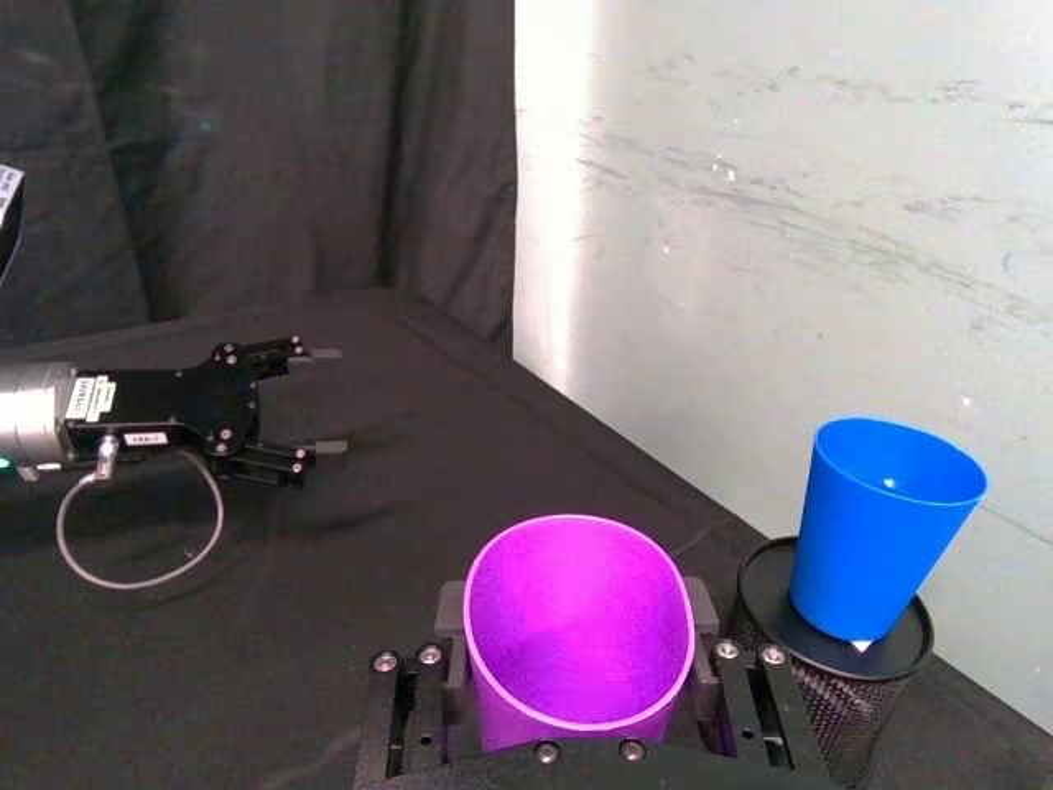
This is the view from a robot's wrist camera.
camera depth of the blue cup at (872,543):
9.7 in
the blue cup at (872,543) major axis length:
3.6 in
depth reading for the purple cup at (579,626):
6.7 in
